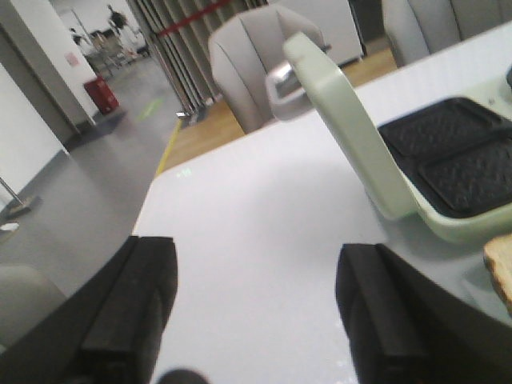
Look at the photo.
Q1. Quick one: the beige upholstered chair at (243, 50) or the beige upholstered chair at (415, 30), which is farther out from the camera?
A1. The beige upholstered chair at (243, 50)

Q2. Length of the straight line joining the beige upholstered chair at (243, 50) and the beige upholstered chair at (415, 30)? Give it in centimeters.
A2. 70.7 centimetres

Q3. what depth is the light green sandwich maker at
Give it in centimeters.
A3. 31.0 centimetres

